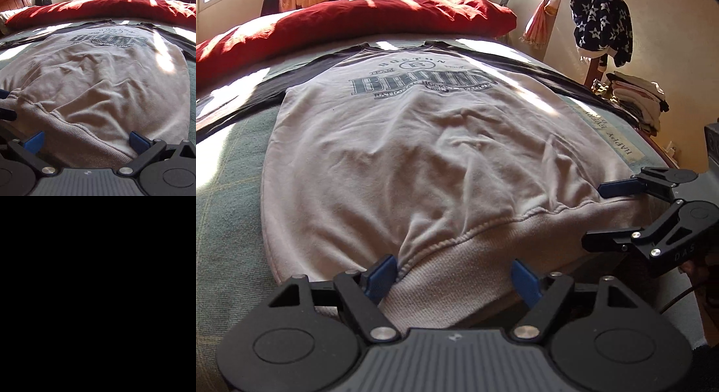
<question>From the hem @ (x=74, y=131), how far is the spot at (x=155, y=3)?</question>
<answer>88.2 centimetres</answer>
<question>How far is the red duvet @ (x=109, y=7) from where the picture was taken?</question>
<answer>67.1 centimetres</answer>
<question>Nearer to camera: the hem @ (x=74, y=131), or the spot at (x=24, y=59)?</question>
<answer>The hem @ (x=74, y=131)</answer>
